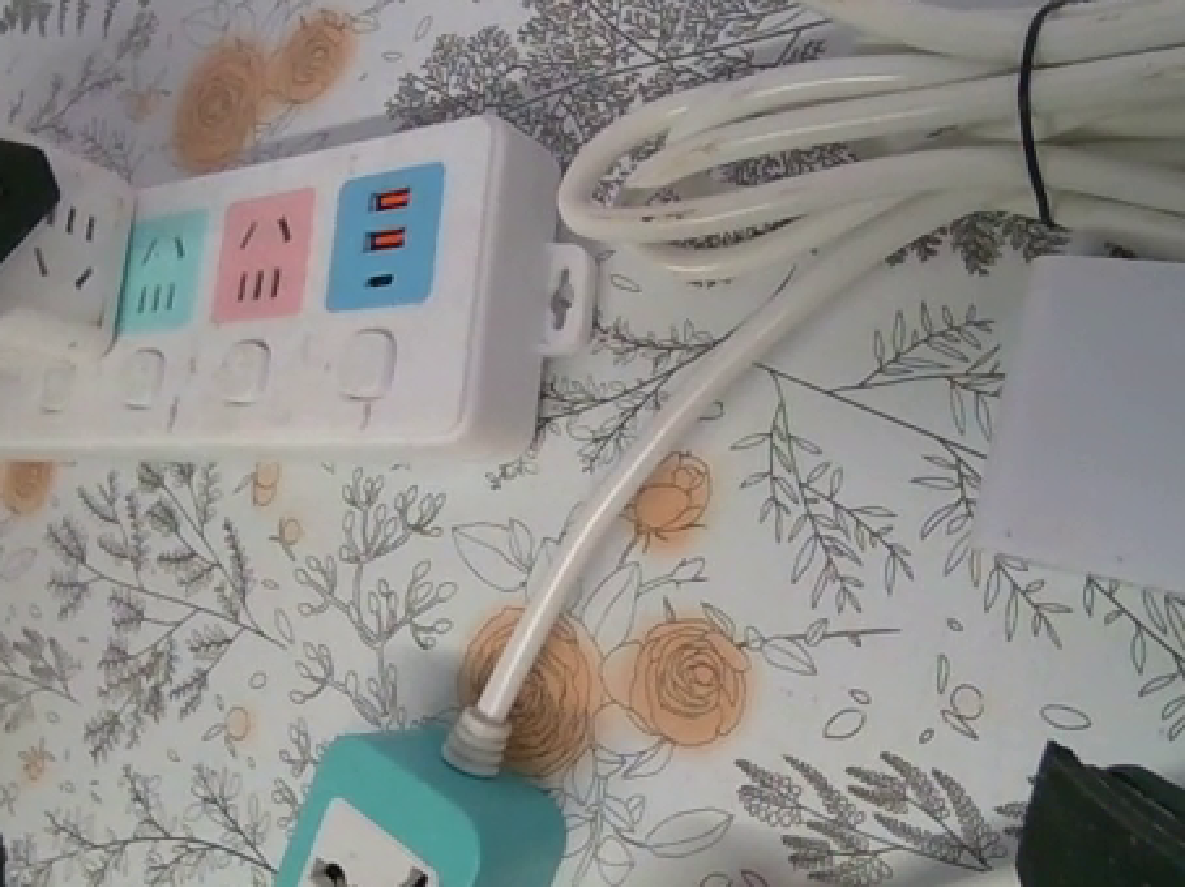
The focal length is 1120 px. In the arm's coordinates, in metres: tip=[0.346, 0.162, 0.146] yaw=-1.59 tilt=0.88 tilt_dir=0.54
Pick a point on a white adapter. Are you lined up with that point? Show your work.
White adapter: at (1170, 470)
Spot straight below the gripper: (948, 795)
Gap right in the image ≈ 0.045 m
Gap up in the image ≈ 0.049 m
Image right, in the arm's axes = (cos(yaw), sin(yaw)) = (cos(-1.59), sin(-1.59)) = (-0.019, -1.000)
Image up, in the arm's axes = (-sin(yaw), cos(yaw)) = (1.000, -0.019)
Move = gap right * image right + gap up * image up = 0.045 * (-0.019, -1.000) + 0.049 * (1.000, -0.019) = (0.048, -0.046) m
Goal = tip + move = (0.346, 0.162) + (0.048, -0.046) = (0.394, 0.116) m
Length of the move = sqrt(0.048^2 + (-0.046)^2) = 0.066 m
Lined up (within 0.02 m)? 0.066 >= 0.02, so no
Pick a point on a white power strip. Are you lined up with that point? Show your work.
White power strip: at (332, 301)
Spot straight below the gripper: (948, 795)
Gap right in the image ≈ -0.124 m
Gap up in the image ≈ 0.115 m
Image right, in the arm's axes = (cos(yaw), sin(yaw)) = (cos(-1.59), sin(-1.59)) = (-0.019, -1.000)
Image up, in the arm's axes = (-sin(yaw), cos(yaw)) = (1.000, -0.019)
Move = gap right * image right + gap up * image up = -0.124 * (-0.019, -1.000) + 0.115 * (1.000, -0.019) = (0.117, 0.122) m
Goal = tip + move = (0.346, 0.162) + (0.117, 0.122) = (0.463, 0.284) m
Length of the move = sqrt(0.117^2 + 0.122^2) = 0.169 m
Lined up (within 0.02 m)? 0.169 >= 0.02, so no
